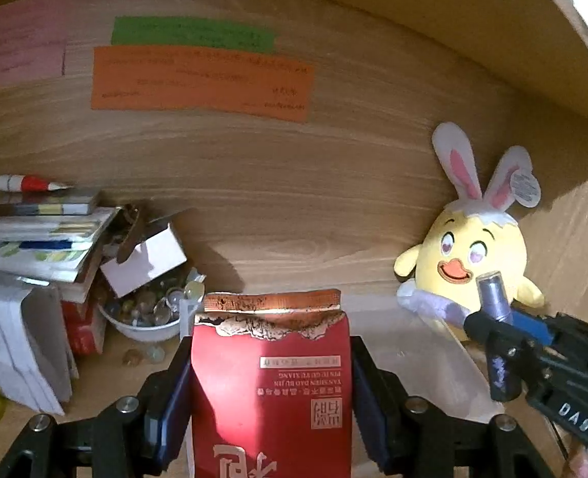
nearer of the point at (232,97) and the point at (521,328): the point at (521,328)
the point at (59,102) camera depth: 0.209 m
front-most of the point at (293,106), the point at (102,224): the point at (102,224)
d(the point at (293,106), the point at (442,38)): 0.192 m
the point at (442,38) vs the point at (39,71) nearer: the point at (39,71)
